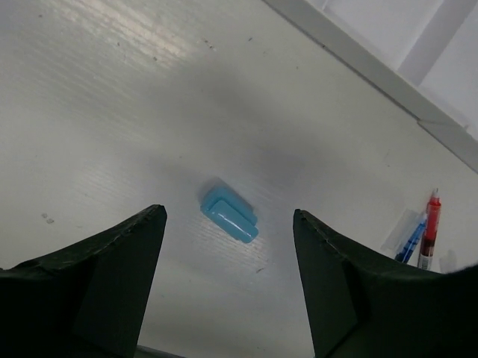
The estimate for the length of the light-blue eraser is 4.7 centimeters.
A gripper closing on the light-blue eraser needs an opening of about 2.7 centimeters.
